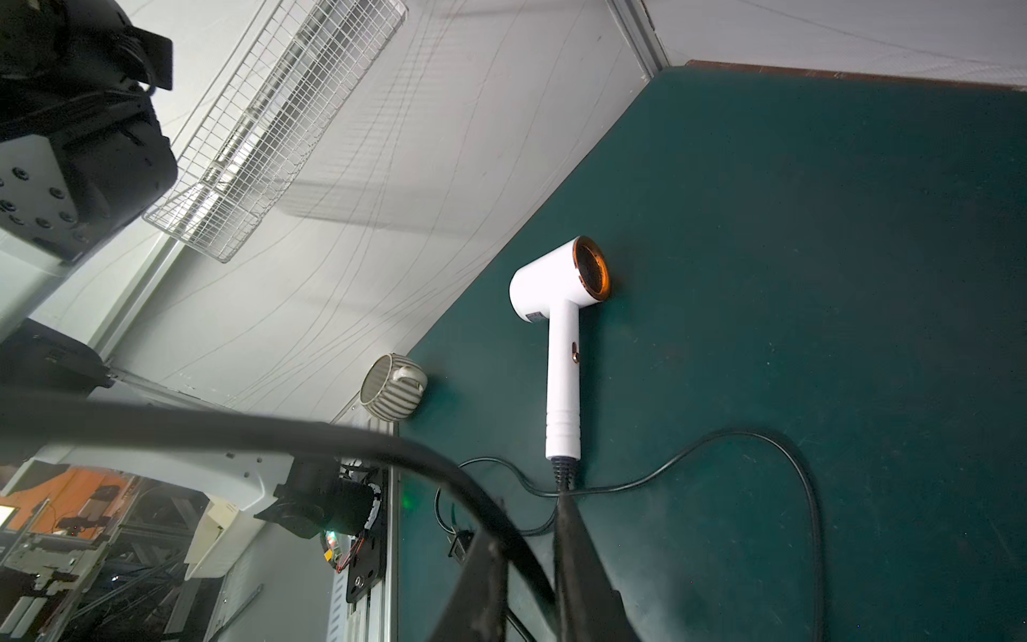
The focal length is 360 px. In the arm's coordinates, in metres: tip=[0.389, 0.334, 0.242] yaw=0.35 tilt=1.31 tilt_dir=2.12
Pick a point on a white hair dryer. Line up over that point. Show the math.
White hair dryer: pixel (565, 282)
Where the gripper would land: (528, 517)
Offset right in the image ≈ -0.069 m, ignoring height (the point only appears right of the landing spot because of the viewpoint)
Offset up in the image ≈ 0.287 m
Image right, in the arm's axes = (cos(yaw), sin(yaw)) = (cos(0.35), sin(0.35)) = (0.939, 0.343)
Image up, in the arm's axes = (-sin(yaw), cos(yaw)) = (-0.343, 0.939)
Move = offset right × image right + offset up × image up = -0.069 × (0.939, 0.343) + 0.287 × (-0.343, 0.939) = (-0.163, 0.246) m
New position = tip + move = (0.389, 0.334) + (-0.163, 0.246) = (0.226, 0.580) m
Distance to move = √((-0.163)² + 0.246²) = 0.295 m
Lined up already (within 0.02 m)? 0.295 ≥ 0.02, so no
